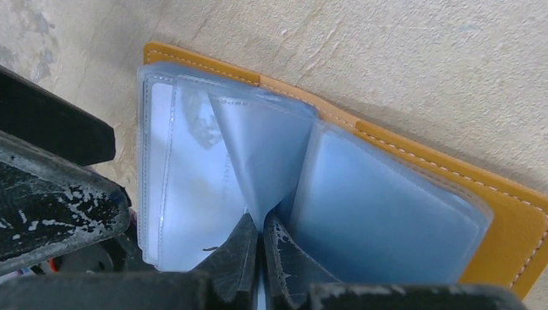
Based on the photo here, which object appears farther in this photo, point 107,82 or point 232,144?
point 107,82

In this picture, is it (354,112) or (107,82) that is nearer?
(354,112)

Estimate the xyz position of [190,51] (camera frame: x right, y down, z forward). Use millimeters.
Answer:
(-34, -42, 151)

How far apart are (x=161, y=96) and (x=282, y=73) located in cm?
4.7

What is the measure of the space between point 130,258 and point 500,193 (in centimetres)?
20.1

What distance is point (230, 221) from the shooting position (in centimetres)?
15.1

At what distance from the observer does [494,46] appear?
0.317ft

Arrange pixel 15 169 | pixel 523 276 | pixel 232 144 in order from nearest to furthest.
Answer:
pixel 15 169
pixel 523 276
pixel 232 144

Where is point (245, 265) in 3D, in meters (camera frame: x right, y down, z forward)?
(-0.007, 0.026, 0.087)

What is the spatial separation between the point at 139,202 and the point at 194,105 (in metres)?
0.054

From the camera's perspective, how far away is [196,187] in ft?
0.491

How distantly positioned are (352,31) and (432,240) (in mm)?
67

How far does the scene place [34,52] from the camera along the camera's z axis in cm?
22.0

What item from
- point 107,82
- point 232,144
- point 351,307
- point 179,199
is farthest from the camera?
point 107,82

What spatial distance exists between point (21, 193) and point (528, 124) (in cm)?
12.5

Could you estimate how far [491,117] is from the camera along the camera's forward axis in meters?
0.102

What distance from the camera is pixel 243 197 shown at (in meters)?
0.145

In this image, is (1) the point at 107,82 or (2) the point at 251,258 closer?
(2) the point at 251,258

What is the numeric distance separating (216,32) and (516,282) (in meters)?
0.131

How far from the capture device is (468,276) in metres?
0.113

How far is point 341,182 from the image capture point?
0.116 m

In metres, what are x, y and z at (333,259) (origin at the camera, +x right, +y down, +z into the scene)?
(0.020, 0.035, 0.122)

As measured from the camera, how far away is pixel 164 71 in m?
0.140
